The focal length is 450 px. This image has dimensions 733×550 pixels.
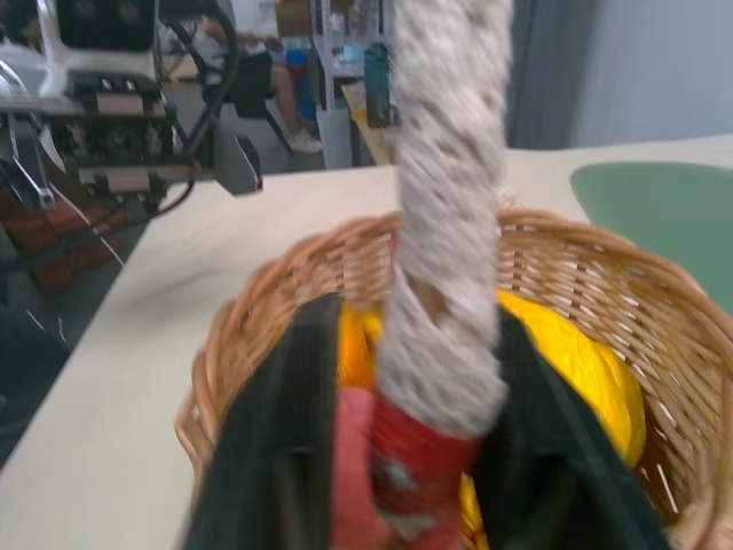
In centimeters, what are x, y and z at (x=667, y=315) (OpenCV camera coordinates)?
(13.7, 1.9, 20.0)

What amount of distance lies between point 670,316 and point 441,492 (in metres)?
0.18

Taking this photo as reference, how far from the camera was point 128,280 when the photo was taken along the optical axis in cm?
38.9

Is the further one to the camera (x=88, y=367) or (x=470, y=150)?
(x=88, y=367)

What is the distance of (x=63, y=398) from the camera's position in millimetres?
281

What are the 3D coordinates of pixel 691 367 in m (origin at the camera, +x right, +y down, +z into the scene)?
(0.136, 0.038, 0.184)

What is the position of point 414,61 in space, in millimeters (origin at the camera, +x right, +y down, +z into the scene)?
(7, -29, 62)

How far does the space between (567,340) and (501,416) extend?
0.15 meters

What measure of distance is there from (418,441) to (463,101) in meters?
0.05

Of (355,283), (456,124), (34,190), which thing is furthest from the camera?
(355,283)

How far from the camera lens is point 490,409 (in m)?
0.06

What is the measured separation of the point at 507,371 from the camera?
0.07 m

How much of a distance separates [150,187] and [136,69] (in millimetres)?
55

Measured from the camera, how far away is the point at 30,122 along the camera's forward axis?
0.622 ft

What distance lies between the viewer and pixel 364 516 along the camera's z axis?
0.238 feet

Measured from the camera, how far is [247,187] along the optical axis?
20.5 centimetres

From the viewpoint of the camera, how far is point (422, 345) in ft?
0.20

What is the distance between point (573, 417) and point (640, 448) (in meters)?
0.15

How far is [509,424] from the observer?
0.201 ft

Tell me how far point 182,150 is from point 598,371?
0.710 feet

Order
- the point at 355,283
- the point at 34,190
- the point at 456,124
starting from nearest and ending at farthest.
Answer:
the point at 456,124
the point at 34,190
the point at 355,283

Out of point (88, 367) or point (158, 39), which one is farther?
point (88, 367)

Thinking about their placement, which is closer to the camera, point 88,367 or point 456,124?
point 456,124
